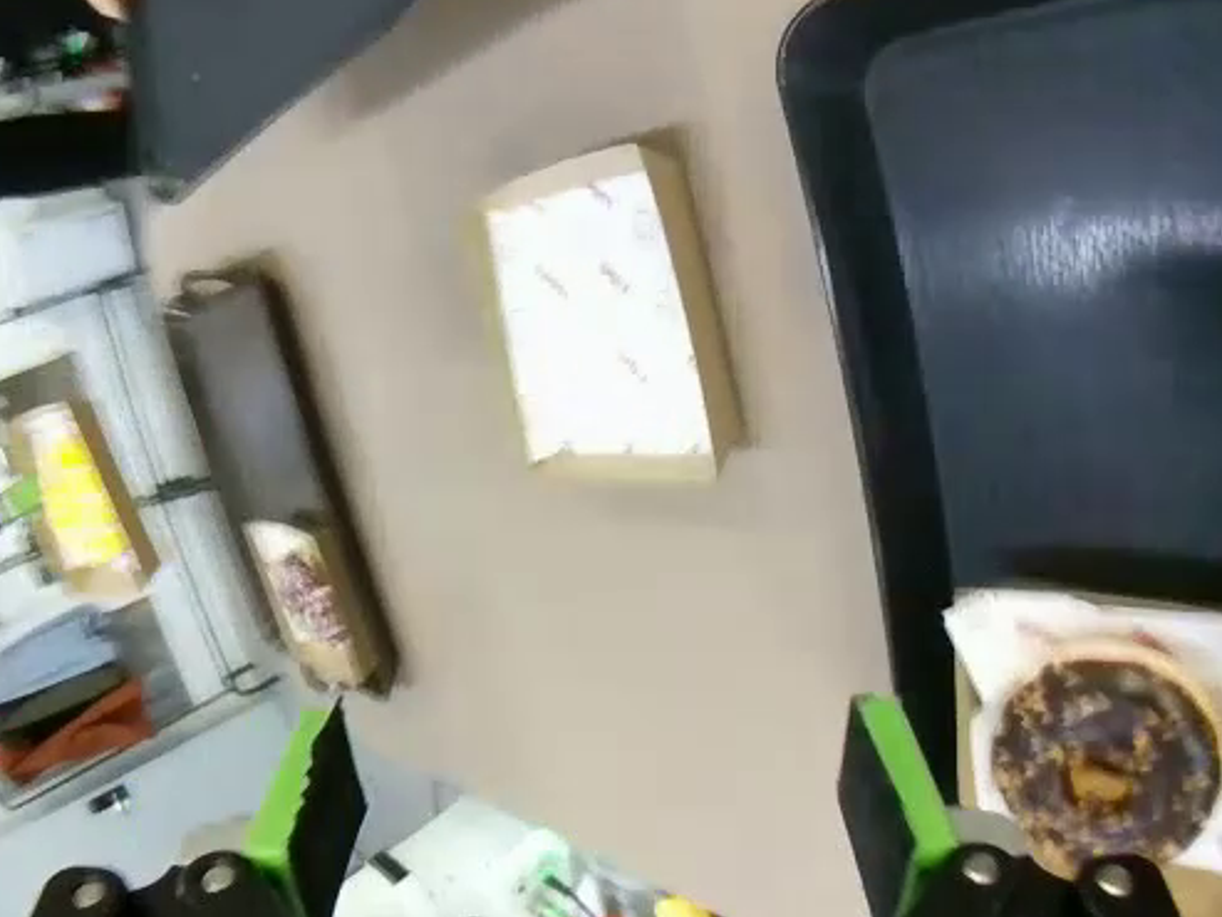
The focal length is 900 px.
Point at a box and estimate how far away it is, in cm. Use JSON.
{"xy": [603, 311], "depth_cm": 41.9}
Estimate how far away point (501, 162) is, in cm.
43.2
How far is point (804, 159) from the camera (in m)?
0.290
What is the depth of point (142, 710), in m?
3.593
